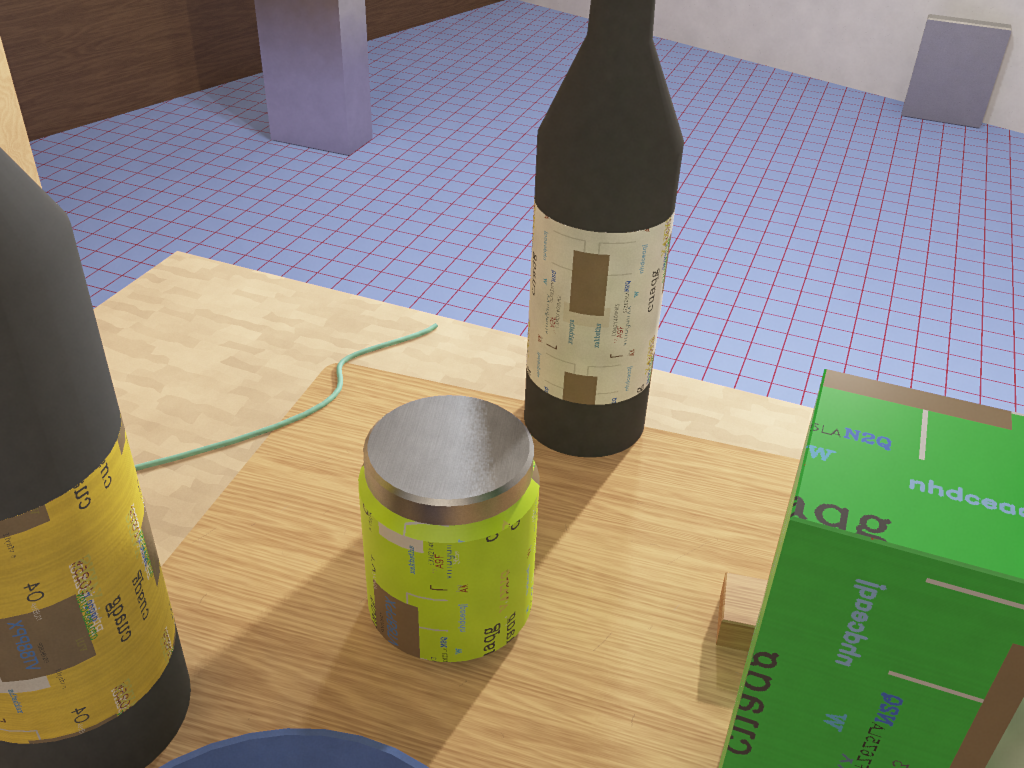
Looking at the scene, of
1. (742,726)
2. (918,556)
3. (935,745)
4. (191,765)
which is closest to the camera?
(918,556)

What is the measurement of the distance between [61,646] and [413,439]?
0.160 metres

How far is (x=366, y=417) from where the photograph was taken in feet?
2.013

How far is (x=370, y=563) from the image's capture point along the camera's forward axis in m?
0.448

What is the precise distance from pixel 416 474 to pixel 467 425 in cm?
4.0

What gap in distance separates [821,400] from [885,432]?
0.071 feet

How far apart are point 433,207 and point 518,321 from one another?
528 millimetres

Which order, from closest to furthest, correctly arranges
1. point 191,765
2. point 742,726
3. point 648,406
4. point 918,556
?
point 918,556 < point 742,726 < point 191,765 < point 648,406

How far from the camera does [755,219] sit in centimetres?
232.9

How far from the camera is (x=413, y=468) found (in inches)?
16.51

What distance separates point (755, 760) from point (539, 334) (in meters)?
0.287

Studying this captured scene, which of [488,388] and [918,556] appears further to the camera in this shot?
[488,388]

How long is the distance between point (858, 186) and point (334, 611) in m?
2.312

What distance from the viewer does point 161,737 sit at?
419 mm

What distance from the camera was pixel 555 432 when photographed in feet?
1.919

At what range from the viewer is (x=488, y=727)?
438 mm

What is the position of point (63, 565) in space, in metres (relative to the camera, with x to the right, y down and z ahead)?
(-0.155, 0.063, 0.339)

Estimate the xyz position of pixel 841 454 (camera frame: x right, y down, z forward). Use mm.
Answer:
(95, 20, 284)

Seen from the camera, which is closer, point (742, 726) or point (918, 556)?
point (918, 556)

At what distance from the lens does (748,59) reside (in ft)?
10.724

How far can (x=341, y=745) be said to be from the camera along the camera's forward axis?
382 millimetres

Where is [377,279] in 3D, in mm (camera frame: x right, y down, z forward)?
(-281, -218, 2053)

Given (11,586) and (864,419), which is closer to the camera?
(864,419)
